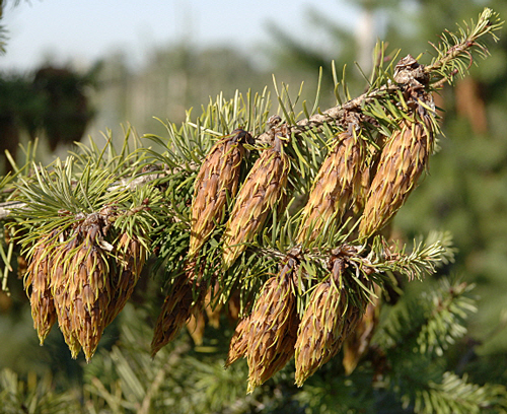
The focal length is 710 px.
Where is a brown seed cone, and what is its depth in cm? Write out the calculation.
Pixel: (272, 328)
Opposite edges: (250, 392), (288, 259)
Size in the image = sqrt((288 - 250)**2 + (392 - 259)**2) = 138 px
Real size ~ 6.8 cm
Distance from the camera = focal length * real size / size in the image = 710 * 6.8 / 138 = 35.0 cm
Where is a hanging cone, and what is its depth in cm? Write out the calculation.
Pixel: (402, 152)
Opposite edges: (373, 233), (420, 65)
Size in the image = sqrt((420 - 373)**2 + (233 - 65)**2) = 174 px
Real size ~ 8.5 cm
Distance from the camera = focal length * real size / size in the image = 710 * 8.5 / 174 = 34.7 cm
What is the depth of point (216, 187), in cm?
35.4
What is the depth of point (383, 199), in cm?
34.5
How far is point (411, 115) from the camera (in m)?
0.351
